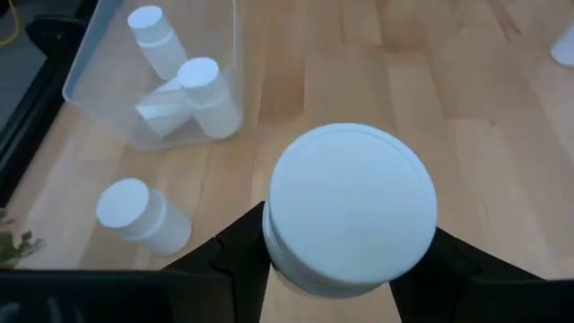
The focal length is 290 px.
Query: If the cap seen at <353, 197> shifted slightly right in the frame, would the horizontal distance between the cap seen at <353, 197> and the white bottle seen at <148, 22> shrink? Return JSON.
Result: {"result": "no"}
Query: A caption banner slides in from one edge of the photo. From which edge, top or bottom, must it come to cover the white bottle seen at <148, 22> before the cap seen at <353, 197>? Return JSON.
Result: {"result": "top"}
Query: Which side of the white bottle seen at <148, 22> do I nudge, left or right, so it ends up closer to the middle of the image? Return JSON.
Result: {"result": "left"}
Query: Suppose a depth-based mist overlay is applied to the picture. Which of the cap seen at <353, 197> or the white bottle seen at <148, 22> would be hidden more by the mist? Return JSON.
Result: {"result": "the white bottle"}
